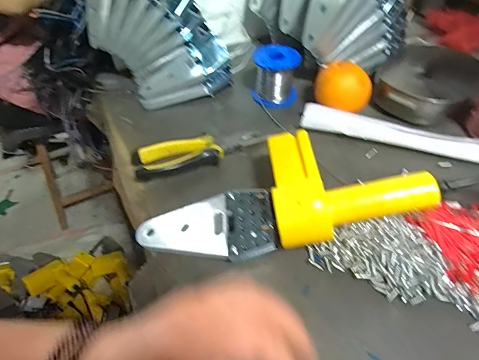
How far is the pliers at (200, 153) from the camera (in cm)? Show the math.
Edge pixels: (132, 165), (269, 135)
Real size across the line of sight ≈ 17.2 cm
Size in pixels = sqrt((269 - 132)^2 + (165 - 135)^2) = 140 px
Focal length ≈ 330 px
Distance from the camera = focal length * real size / size in pixels = 330 * 17.2 / 140 = 40.5 cm
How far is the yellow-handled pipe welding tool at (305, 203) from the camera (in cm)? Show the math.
Edge pixels: (140, 245), (431, 173)
Real size across the line of sight ≈ 29.8 cm
Size in pixels = sqrt((431 - 140)^2 + (245 - 173)^2) = 300 px
Distance from the camera = focal length * real size / size in pixels = 330 * 29.8 / 300 = 32.8 cm
